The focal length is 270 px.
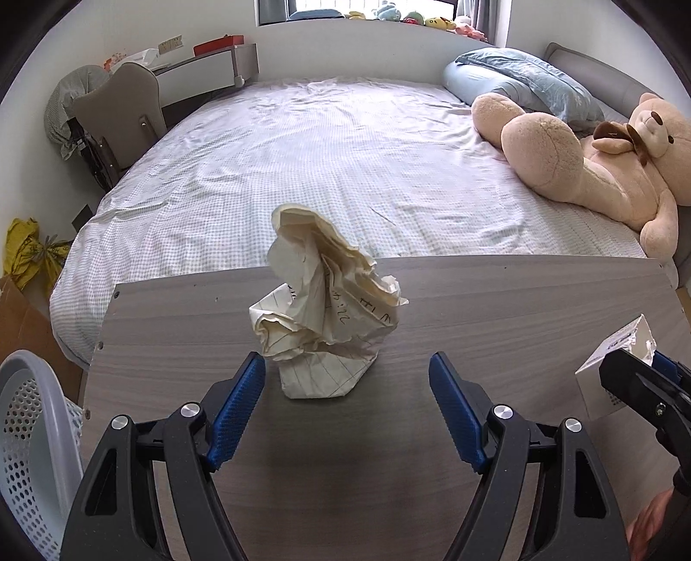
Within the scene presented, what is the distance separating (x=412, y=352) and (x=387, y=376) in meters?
0.021

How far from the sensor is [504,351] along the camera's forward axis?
14.5 cm

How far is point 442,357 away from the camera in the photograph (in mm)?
107

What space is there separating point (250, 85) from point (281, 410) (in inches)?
60.39

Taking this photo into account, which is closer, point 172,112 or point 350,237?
point 350,237

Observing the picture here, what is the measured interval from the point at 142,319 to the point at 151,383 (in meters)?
0.053

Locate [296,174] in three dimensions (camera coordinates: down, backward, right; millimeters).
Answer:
(-207, -421, -88)

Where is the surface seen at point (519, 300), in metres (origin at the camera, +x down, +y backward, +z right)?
(0.005, -0.167, 0.127)

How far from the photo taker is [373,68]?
108.4cm

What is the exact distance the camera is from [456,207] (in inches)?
15.15

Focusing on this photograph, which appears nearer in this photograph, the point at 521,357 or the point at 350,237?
the point at 521,357

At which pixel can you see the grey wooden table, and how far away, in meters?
(496, 302), 0.166 meters

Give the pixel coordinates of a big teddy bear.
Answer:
(595, 159)

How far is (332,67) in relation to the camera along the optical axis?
3.524 ft

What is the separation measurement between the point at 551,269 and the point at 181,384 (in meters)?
0.298

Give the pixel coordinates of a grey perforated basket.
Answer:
(30, 439)

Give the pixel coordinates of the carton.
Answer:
[594, 386]

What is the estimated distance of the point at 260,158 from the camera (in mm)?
469

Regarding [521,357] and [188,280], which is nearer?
[521,357]

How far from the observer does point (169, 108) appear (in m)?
0.816

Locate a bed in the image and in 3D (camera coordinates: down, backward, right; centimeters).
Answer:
[345,164], at (-23.6, -44.1, -0.2)

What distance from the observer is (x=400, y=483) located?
0.344 ft
